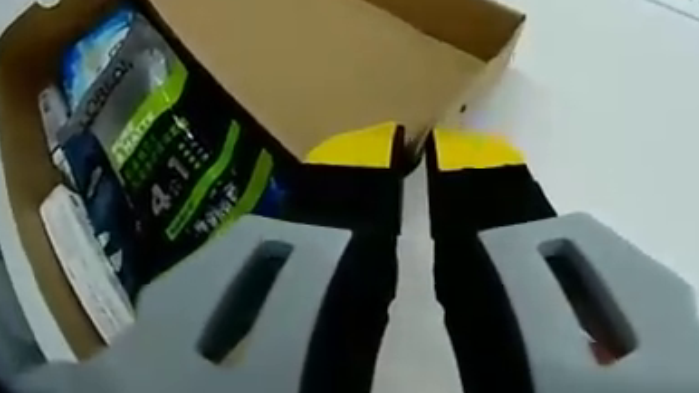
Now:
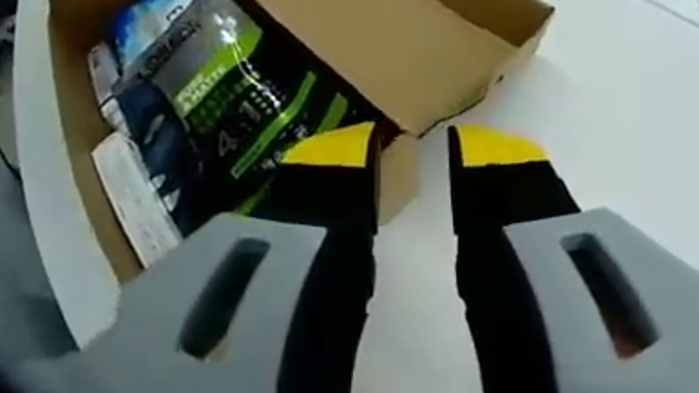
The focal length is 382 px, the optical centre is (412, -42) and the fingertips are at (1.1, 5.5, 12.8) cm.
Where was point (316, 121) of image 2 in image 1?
[245, 178]
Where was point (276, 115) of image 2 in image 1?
[204, 169]
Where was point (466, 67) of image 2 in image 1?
[421, 97]
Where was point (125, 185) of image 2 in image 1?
[71, 244]
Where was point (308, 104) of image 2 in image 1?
[235, 158]
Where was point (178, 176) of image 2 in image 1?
[120, 235]
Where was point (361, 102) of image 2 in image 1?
[286, 157]
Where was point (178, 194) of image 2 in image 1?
[121, 255]
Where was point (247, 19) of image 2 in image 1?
[174, 57]
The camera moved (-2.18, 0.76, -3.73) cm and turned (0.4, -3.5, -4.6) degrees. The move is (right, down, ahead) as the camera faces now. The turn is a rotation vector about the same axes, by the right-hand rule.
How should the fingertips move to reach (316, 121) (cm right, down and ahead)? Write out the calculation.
In image 1: (245, 178)
Lens distortion: too large to triangulate
Depth by eye ≈ 16.8 cm
Right of the camera ≈ -4.6 cm
Down from the camera ≈ 7.8 cm
From the fingertips = (right, down, depth) − fingertips = (-4.6, 7.8, 16.8) − (1.1, 5.5, 12.8) = (-5.7, 2.3, 4.0) cm
Between the fingers? no
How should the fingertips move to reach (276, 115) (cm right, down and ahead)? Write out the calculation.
In image 1: (204, 169)
Lens distortion: too large to triangulate
Depth by eye ≈ 17.4 cm
Right of the camera ≈ -6.9 cm
Down from the camera ≈ 8.0 cm
From the fingertips = (right, down, depth) − fingertips = (-6.9, 8.0, 17.4) − (1.1, 5.5, 12.8) = (-8.0, 2.5, 4.6) cm
Between the fingers? no
